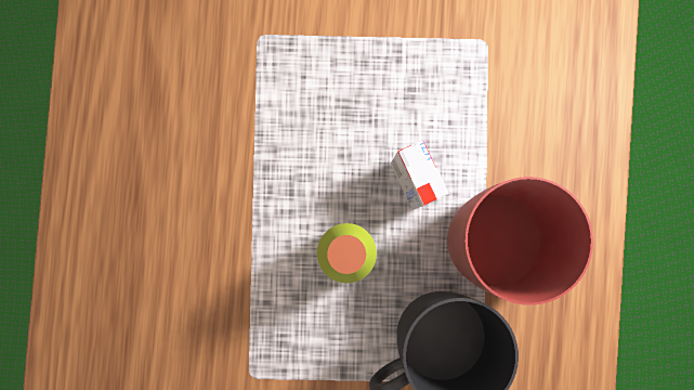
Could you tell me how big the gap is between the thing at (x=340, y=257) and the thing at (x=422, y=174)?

2.0 in.

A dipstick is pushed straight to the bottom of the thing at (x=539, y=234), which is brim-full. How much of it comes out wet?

4.0 in.

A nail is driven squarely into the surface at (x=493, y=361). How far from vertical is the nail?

88 degrees.

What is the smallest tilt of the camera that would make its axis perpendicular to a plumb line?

86 degrees.

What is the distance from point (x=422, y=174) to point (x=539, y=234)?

5.9 in.

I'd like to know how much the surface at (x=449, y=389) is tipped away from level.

87 degrees.

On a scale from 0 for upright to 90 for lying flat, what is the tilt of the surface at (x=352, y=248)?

90 degrees.

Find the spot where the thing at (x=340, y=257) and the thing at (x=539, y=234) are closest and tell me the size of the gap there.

2.7 in.

